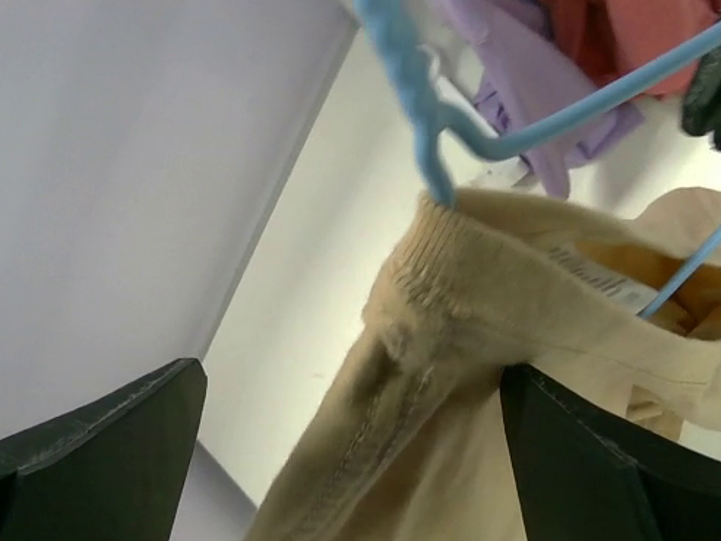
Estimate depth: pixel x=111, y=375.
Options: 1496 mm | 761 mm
761 mm
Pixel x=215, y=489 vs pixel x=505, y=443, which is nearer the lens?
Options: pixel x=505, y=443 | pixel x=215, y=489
pixel x=505, y=443
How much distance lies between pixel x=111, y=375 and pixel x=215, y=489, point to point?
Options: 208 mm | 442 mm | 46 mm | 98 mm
208 mm
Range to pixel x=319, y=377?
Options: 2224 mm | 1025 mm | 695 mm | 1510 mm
695 mm
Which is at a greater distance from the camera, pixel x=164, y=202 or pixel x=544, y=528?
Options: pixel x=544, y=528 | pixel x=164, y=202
pixel x=164, y=202
